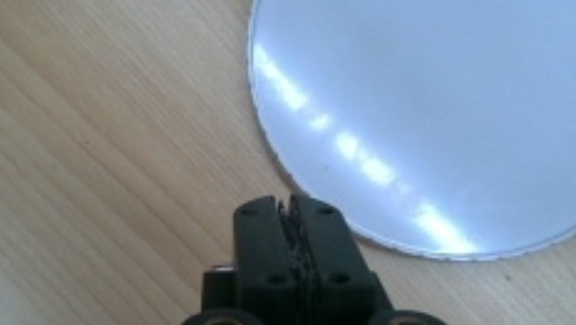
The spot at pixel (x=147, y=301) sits 22.1 cm from the camera.
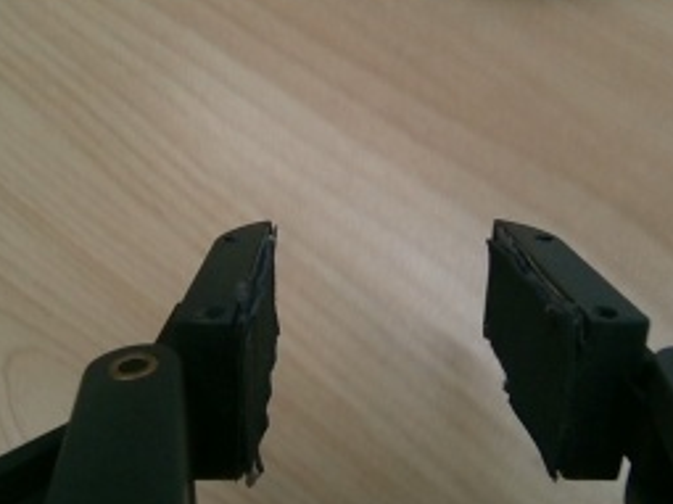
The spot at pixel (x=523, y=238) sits 9.4 cm from the camera.
